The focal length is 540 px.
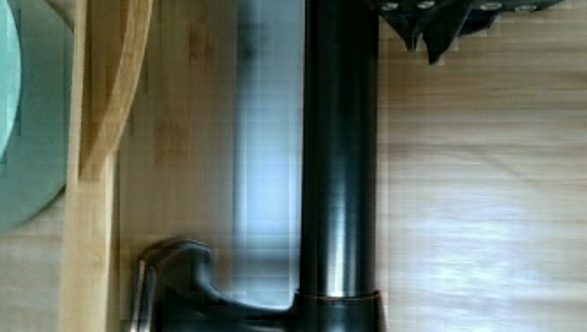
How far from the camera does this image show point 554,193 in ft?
0.68

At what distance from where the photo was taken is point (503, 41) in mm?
214

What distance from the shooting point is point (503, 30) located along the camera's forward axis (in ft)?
0.70

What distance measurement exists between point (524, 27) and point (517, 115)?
0.117ft

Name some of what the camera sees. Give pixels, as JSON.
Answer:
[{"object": "long black bar handle", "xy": [337, 158]}]

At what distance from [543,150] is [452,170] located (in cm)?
3.6

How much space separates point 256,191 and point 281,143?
22 mm

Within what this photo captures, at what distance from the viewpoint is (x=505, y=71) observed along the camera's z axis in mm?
213

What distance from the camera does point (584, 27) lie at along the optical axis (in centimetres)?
20.8

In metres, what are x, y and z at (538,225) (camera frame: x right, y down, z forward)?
(0.095, 0.023, 0.208)

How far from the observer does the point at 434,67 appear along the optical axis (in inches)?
8.60

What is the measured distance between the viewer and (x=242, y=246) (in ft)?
0.75

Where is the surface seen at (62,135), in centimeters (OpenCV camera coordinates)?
(-8.5, -1.1, 20.4)

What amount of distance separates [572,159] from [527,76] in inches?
1.43

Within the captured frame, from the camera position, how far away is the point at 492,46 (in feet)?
0.70
